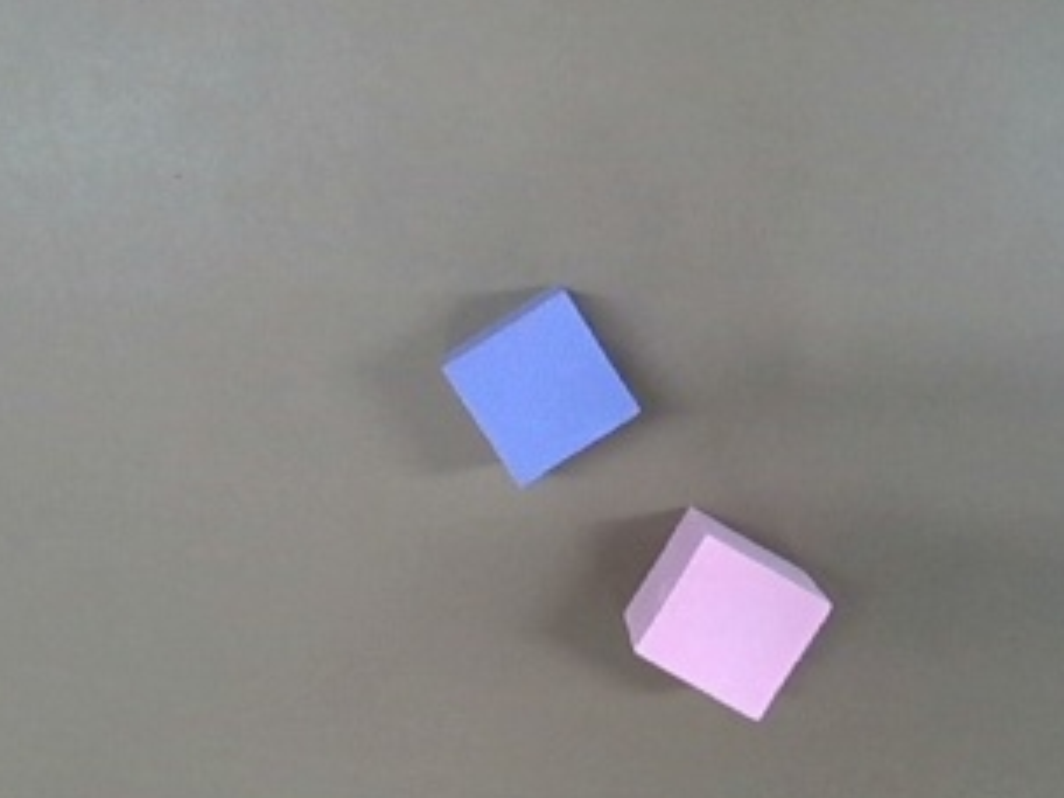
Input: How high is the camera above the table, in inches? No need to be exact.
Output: 24
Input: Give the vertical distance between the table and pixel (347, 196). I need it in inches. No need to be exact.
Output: 0
